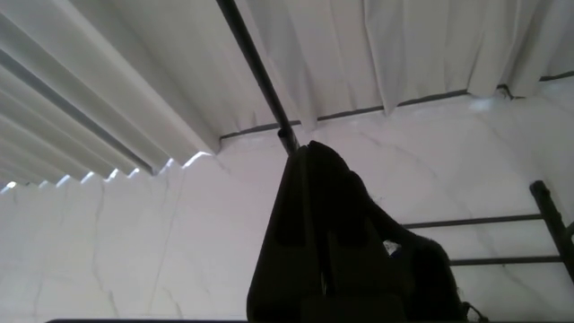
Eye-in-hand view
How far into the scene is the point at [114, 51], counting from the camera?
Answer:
1106 millimeters
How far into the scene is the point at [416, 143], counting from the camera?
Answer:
1313 millimeters
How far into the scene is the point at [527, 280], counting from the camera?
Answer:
929 millimeters
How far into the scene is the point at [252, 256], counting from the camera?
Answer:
1241 millimeters
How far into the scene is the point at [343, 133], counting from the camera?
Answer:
1458 millimeters
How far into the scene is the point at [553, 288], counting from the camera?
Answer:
901 millimeters
